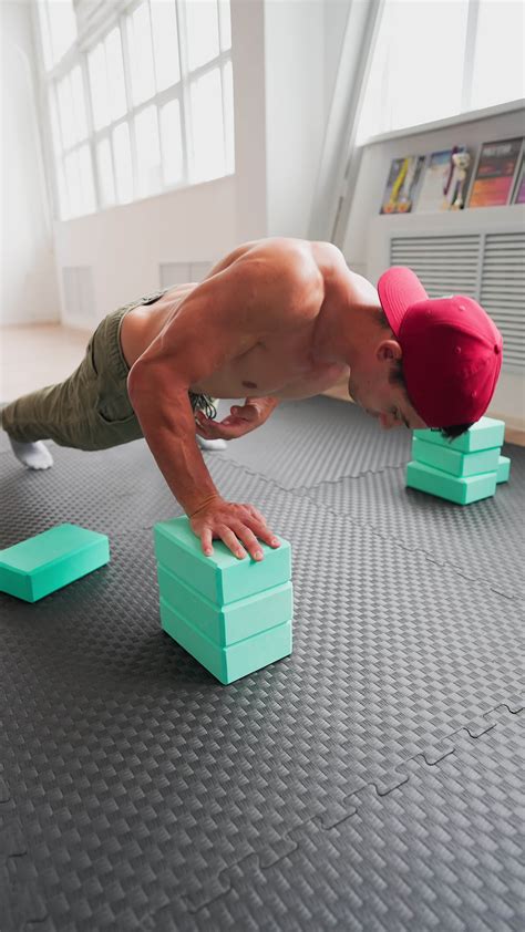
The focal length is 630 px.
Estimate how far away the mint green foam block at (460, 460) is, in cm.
194.5
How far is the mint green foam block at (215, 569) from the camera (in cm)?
114.2
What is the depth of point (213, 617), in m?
1.161
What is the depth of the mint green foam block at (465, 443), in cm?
189.7
